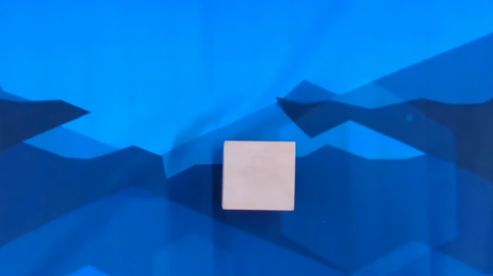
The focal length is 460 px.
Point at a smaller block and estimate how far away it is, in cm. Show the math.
Location: (257, 161)
Opposite edges: (222, 175), (294, 176)
Size in pixels = sqrt((294 - 222)**2 + (176 - 175)**2) = 72 px
Physical size ~ 6.1 cm
Distance from the camera = focal length * physical size / size in pixels = 460 * 6.1 / 72 = 39.0 cm
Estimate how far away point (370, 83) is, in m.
0.446
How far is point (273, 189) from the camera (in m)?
0.392
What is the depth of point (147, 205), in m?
0.445
